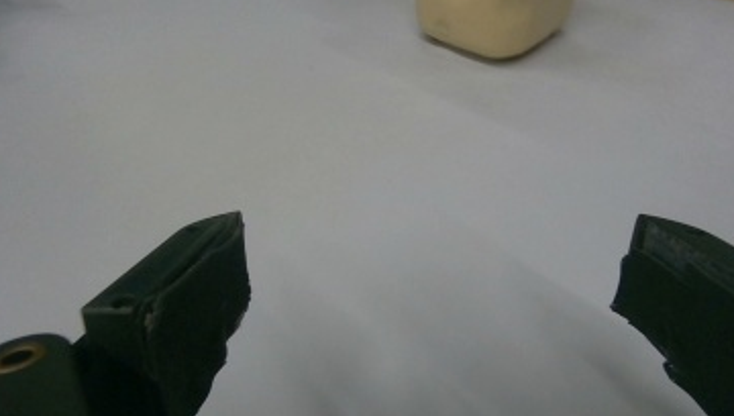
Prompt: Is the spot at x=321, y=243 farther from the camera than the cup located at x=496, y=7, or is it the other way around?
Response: the cup located at x=496, y=7

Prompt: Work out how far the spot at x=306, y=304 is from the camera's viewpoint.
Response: ~16.1 centimeters

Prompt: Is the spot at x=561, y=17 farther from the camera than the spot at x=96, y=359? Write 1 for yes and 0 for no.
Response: 1

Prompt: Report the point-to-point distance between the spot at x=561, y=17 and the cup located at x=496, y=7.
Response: ~6.2 centimeters

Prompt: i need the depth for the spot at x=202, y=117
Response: ~25.4 centimeters

